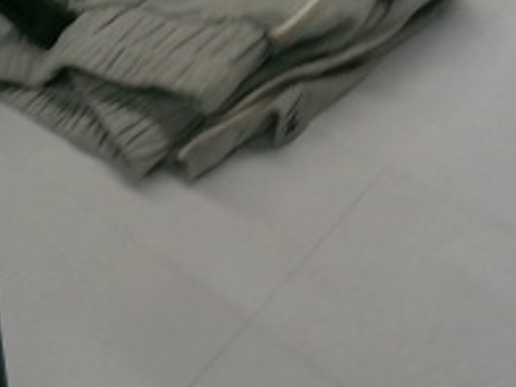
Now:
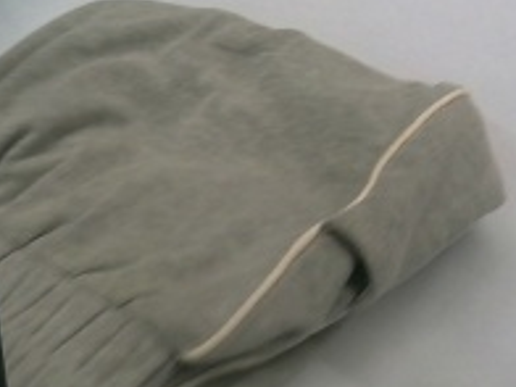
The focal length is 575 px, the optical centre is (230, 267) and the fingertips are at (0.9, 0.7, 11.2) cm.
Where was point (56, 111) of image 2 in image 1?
out of view
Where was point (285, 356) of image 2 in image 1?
[335, 73]
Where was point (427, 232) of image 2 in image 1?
out of view
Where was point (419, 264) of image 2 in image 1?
out of view
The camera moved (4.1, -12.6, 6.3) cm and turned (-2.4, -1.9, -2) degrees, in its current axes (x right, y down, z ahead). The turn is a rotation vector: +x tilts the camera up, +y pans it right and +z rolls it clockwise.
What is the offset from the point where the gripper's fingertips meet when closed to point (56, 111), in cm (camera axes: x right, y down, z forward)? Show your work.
Match in image 1: out of view, so can't triangulate
Estimated depth ≈ 23.2 cm
Right of the camera = (x - centre x) × depth / focal length = (56 - 230) × 23.2 / 575 = -7.0 cm
Down from the camera = (y - centre y) × depth / focal length = (111 - 267) × 23.2 / 575 = -6.3 cm
Offset = (right, down, depth) - fingertips = (-7.0, -6.3, 23.2) - (0.9, 0.7, 11.2) = (-7.9, -7.0, 12.0) cm
Between the fingers? no
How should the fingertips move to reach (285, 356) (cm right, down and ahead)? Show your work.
Match in image 1: (335, 73)
Lens distortion: small
With the camera's turn undone = (335, 73) rotated by (2.4, 1.9, 2) degrees = (364, 49)
Shift in y = 49 - 356 = -307 px
Pixels from centre = 49 - 267 = -218 px
Depth = (focal length × move down - pixels from centre × move ahead) / shift = (575 × (-12.6) - (-218) × 6.3) / (-307) = (-7245 - (-1373.4)) / (-307) = -5871.6 / (-307) = 19.1 cm
Right of the camera = (x - centre x) × depth / focal length = (285 - 230) × 19.1 / 575 = 1.8 cm
Down from the camera = (y - centre y) × depth / focal length = (356 - 267) × 19.1 / 575 = 3.0 cm
Offset = (right, down, depth) - fingertips = (1.8, 3.0, 19.1) - (0.9, 0.7, 11.2) = (0.9, 2.3, 7.9) cm
Between the fingers? no
